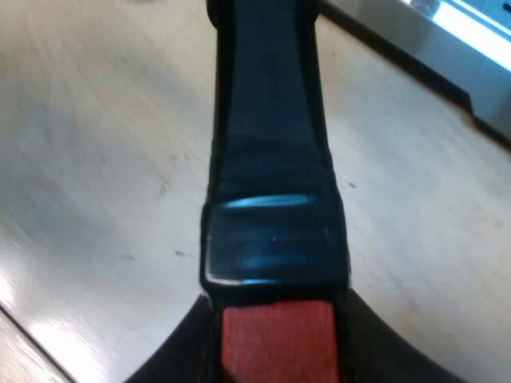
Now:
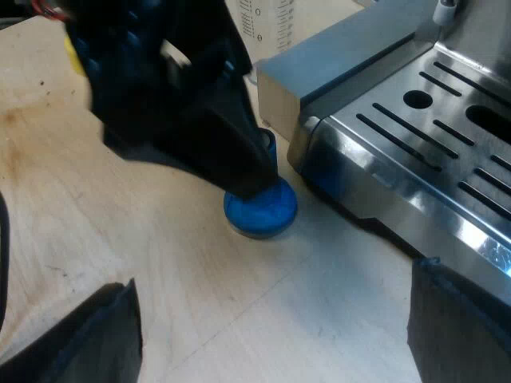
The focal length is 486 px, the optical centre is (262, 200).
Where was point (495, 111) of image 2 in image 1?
out of view
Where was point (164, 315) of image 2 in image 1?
[61, 97]
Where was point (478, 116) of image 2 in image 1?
out of view
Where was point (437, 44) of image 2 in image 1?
out of view
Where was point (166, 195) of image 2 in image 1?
out of view
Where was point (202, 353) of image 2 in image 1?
[108, 126]
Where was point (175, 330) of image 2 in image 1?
[76, 109]
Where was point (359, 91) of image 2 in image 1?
out of view
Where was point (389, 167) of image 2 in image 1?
out of view
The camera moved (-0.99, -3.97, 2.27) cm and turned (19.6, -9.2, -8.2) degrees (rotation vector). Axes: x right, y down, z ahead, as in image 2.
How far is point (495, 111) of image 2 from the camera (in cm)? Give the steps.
Same point in image 1: out of view, so can't triangulate
Depth ≈ 32.1 cm
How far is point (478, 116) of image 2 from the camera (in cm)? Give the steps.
Same point in image 1: out of view, so can't triangulate
Depth ≈ 32.3 cm
